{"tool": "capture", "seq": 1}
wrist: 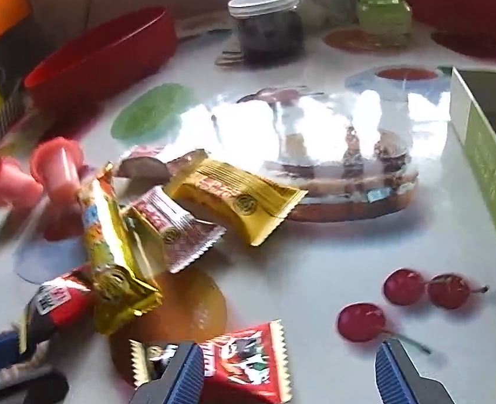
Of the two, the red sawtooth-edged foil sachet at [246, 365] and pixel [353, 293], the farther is pixel [353, 293].
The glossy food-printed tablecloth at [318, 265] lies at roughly 6 inches from the camera.
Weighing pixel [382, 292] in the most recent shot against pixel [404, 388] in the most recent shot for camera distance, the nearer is pixel [404, 388] in the most recent shot.
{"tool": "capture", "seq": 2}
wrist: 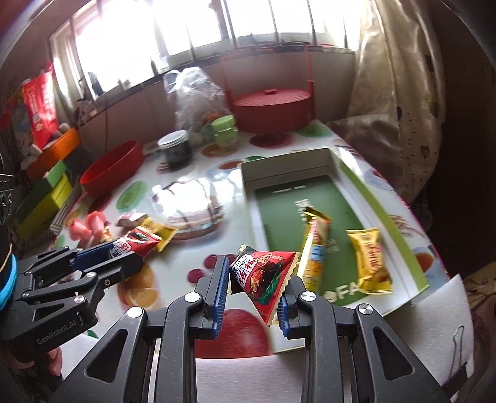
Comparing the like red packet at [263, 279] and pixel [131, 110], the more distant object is pixel [131, 110].
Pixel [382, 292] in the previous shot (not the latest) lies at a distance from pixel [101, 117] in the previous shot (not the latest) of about 13 inches.
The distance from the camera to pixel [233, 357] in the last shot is 5 inches.
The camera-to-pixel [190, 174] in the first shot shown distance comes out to 8 inches.
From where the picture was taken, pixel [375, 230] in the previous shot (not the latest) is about 7 inches away.
